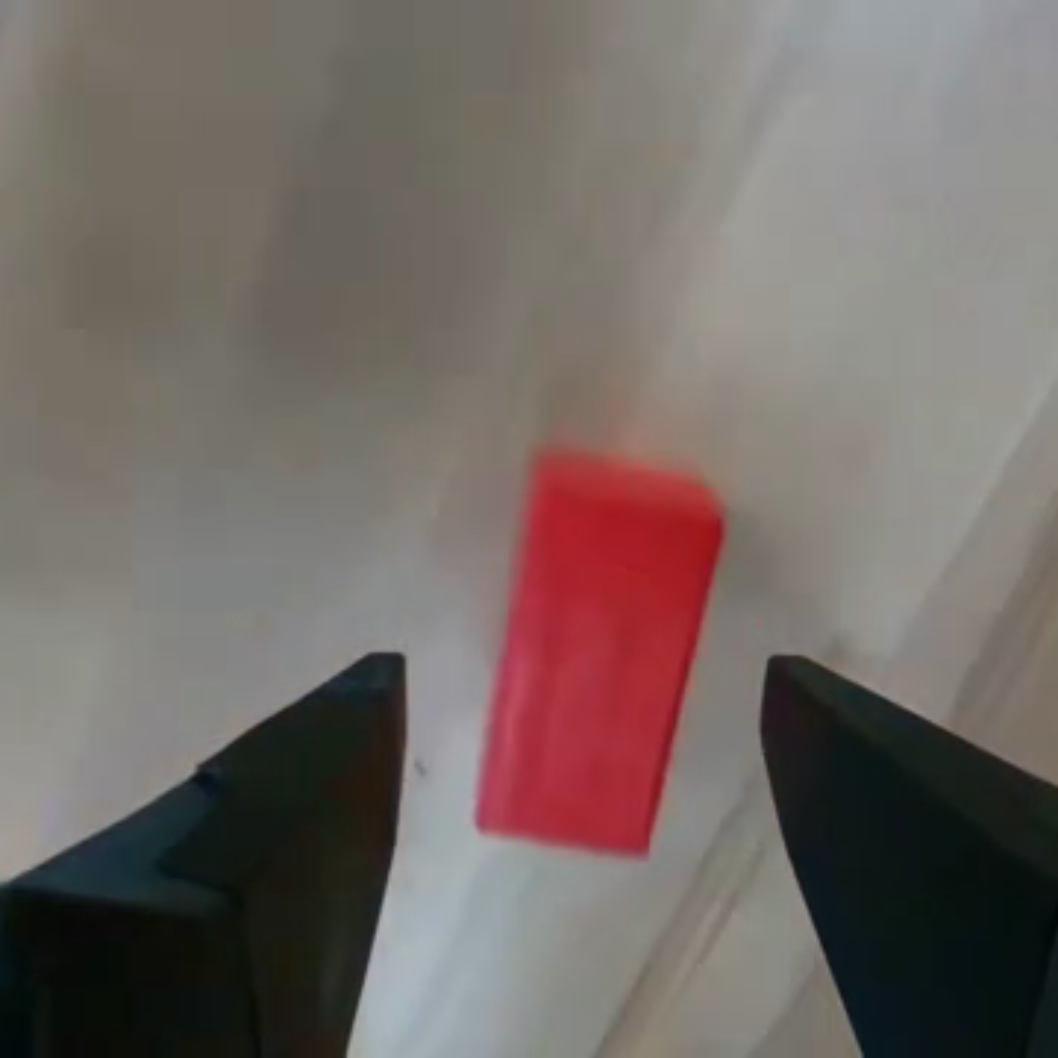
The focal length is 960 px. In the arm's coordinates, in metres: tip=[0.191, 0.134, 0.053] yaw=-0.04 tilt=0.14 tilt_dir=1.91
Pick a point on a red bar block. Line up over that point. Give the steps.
Red bar block: pixel (621, 533)
Where the gripper would land: (594, 607)
Gap right in the image ≈ 0.004 m
Gap up in the image ≈ 0.012 m
Image right, in the arm's axes = (cos(yaw), sin(yaw)) = (cos(-0.04), sin(-0.04)) = (0.999, -0.040)
Image up, in the arm's axes = (-sin(yaw), cos(yaw)) = (0.040, 0.999)
Move = gap right × image right + gap up × image up = 0.004 × (0.999, -0.040) + 0.012 × (0.040, 0.999) = (0.004, 0.012) m
Target = tip + move = (0.191, 0.134) + (0.004, 0.012) = (0.195, 0.146) m
Distance to move = √(0.004² + 0.012²) = 0.013 m
Already lined up (within 0.02 m)? 0.013 < 0.02, so yes
